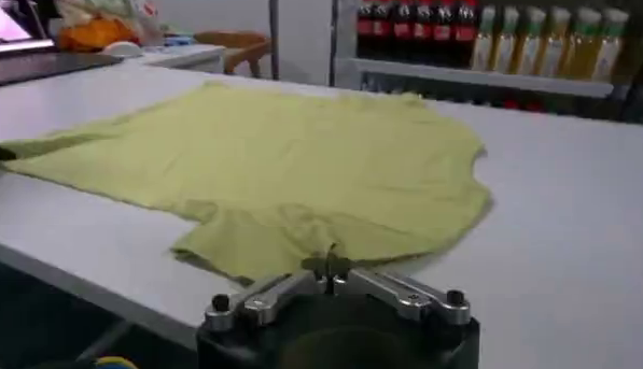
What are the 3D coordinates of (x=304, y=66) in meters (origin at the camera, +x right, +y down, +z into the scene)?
(-0.104, -0.707, 2.138)

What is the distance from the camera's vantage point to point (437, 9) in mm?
1254

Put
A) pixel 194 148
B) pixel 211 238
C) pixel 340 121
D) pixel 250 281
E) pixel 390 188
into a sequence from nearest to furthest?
pixel 250 281 < pixel 211 238 < pixel 390 188 < pixel 194 148 < pixel 340 121

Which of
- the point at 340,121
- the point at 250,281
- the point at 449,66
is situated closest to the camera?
the point at 250,281

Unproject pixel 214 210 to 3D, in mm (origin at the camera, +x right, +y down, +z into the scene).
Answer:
(-95, 23, 315)

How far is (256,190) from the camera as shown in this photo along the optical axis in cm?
35.5

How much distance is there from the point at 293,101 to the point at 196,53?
2.156ft

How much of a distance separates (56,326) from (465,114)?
1.20 m

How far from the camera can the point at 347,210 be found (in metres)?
0.32

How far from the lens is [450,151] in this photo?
446mm

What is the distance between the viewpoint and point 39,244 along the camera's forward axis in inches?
10.77

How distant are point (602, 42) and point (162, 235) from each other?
1.38 m

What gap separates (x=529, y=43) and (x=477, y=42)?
159 mm

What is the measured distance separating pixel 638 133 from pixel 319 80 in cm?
175.9

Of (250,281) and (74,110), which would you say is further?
(74,110)

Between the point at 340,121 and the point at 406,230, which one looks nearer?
the point at 406,230

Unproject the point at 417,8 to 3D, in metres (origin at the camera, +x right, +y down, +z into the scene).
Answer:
(0.343, -0.632, 1.281)

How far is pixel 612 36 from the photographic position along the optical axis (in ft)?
3.60

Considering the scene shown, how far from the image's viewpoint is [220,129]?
1.664 feet

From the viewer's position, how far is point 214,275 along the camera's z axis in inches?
9.79

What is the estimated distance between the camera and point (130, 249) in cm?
27.2

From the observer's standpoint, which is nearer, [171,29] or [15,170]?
[15,170]

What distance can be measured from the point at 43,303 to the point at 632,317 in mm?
1374
